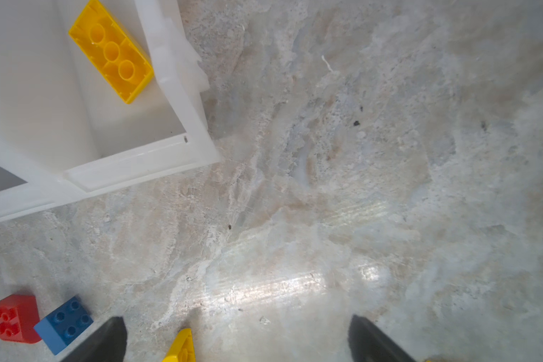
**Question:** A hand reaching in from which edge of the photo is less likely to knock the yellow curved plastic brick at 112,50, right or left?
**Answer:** Right.

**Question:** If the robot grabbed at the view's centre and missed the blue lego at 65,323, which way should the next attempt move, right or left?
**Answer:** Left.

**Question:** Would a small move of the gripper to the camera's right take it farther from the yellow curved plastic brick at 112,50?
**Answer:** Yes.

